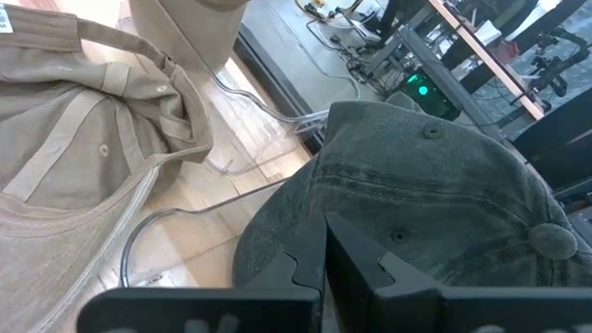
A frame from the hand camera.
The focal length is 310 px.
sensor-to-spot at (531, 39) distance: 2.6 metres.
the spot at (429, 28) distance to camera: 2.8 metres.
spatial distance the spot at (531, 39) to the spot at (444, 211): 3.3 metres.
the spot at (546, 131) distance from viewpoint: 3.6 metres.
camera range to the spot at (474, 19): 2.7 metres.
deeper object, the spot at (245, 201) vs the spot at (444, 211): The spot at (245, 201).
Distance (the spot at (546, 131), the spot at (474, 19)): 1.9 metres.
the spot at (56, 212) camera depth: 0.2 metres.
